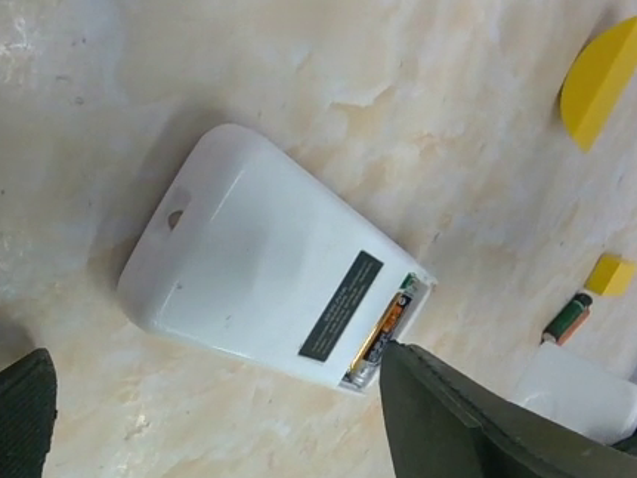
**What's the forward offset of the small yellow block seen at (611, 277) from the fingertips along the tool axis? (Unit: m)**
Approx. 0.188 m.

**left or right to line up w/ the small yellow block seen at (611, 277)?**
Right.

